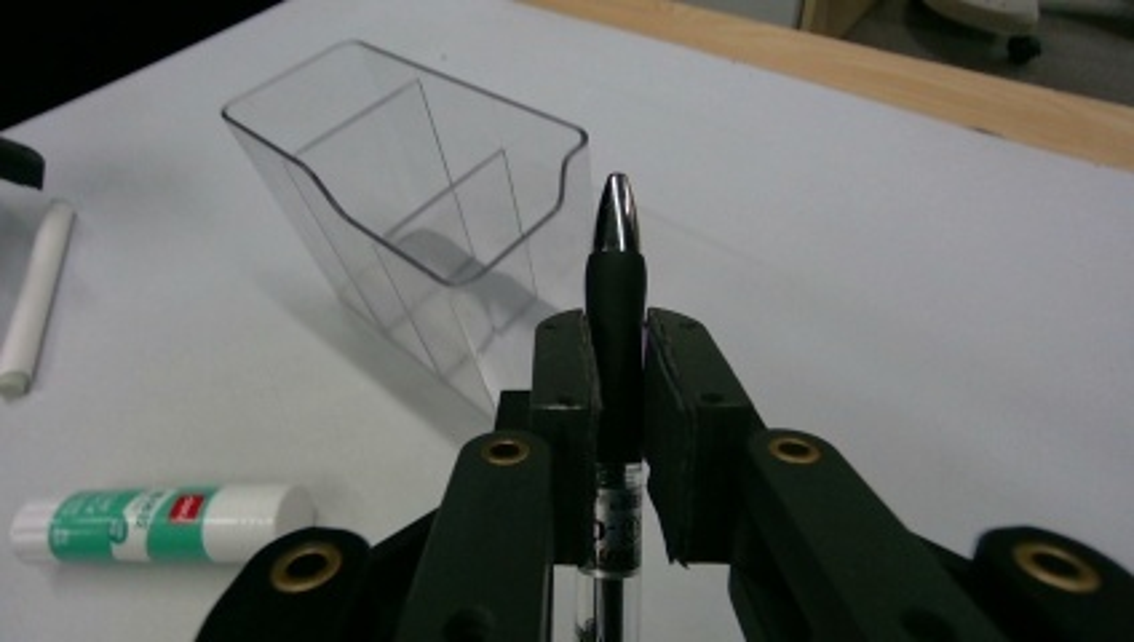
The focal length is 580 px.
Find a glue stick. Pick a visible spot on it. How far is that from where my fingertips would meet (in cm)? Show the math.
Where the fingertips would meet: pixel (612, 354), depth ≈ 11.2 cm
Glue stick: pixel (191, 522), depth ≈ 19.1 cm
Forward = object depth - fingertip depth = 19.1 - 11.2 = 7.9 cm
Right of the fingertips ≈ -13.3 cm
Down from the fingertips ≈ 6.1 cm
Straight-line distance = √(forward² + right² + down²) = √(7.9² + (-13.3)² + 6.1²) = 16.6 cm
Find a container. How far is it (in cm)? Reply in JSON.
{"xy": [426, 177], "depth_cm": 25.8}
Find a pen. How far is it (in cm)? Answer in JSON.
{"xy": [608, 595], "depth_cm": 8.9}
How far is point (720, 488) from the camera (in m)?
0.074
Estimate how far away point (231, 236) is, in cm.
32.4
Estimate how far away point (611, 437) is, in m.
0.094
